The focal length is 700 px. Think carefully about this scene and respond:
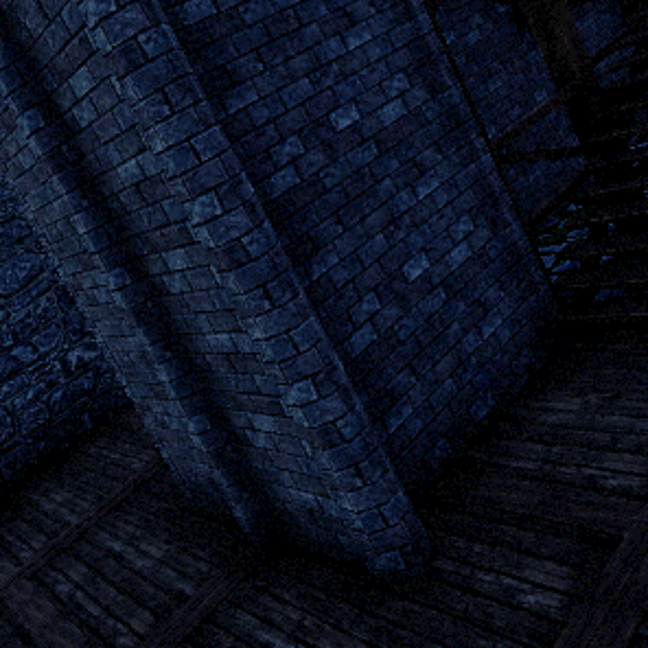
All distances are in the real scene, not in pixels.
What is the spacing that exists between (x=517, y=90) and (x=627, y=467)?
7069 millimetres

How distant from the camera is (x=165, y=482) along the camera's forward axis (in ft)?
28.9

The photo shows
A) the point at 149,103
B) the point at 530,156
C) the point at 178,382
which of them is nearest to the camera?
the point at 149,103

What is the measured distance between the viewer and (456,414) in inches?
269

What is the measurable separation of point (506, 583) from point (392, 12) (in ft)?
16.0

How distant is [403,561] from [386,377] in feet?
4.80

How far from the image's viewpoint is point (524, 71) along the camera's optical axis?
1130cm

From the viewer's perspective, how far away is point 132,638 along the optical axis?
6.29 meters

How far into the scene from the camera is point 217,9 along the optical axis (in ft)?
17.3

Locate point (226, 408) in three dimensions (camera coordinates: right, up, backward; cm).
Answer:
(-87, -71, -606)

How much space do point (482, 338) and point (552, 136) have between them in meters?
5.87

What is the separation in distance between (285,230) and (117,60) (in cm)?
193

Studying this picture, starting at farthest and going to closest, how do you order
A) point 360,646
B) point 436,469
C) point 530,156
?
point 530,156 → point 436,469 → point 360,646

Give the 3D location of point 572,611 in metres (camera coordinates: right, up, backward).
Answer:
(1.46, -1.74, -4.88)

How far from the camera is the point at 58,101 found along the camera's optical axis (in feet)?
16.9

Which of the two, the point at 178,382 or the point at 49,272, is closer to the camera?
the point at 178,382

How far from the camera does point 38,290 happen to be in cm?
1124

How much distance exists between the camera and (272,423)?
5639 mm

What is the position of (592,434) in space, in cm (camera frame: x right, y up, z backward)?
(210, -86, -637)

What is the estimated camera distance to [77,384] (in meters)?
11.7

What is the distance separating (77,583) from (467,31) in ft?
29.6

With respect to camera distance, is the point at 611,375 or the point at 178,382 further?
the point at 611,375

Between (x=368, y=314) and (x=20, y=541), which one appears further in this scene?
(x=20, y=541)
